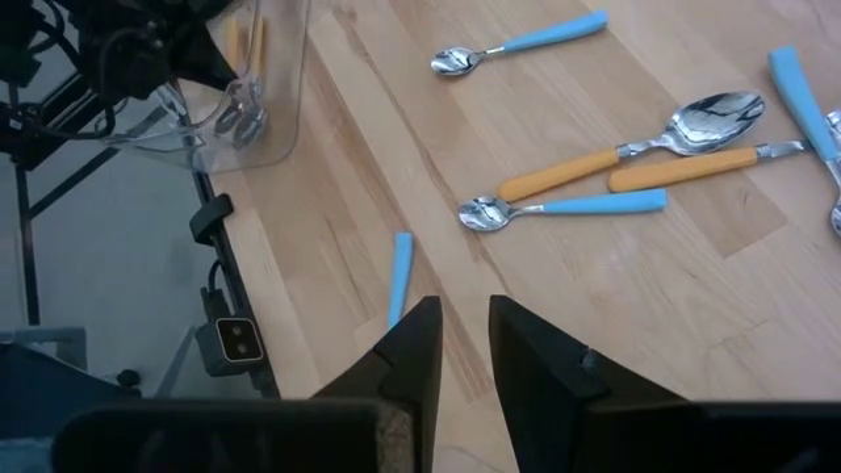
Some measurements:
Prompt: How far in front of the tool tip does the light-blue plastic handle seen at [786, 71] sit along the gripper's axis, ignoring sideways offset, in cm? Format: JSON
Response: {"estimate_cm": 22.4}

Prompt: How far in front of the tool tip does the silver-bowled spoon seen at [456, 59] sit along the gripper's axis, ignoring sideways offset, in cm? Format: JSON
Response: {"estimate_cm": 33.2}

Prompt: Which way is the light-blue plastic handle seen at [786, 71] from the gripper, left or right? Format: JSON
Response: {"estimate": "right"}

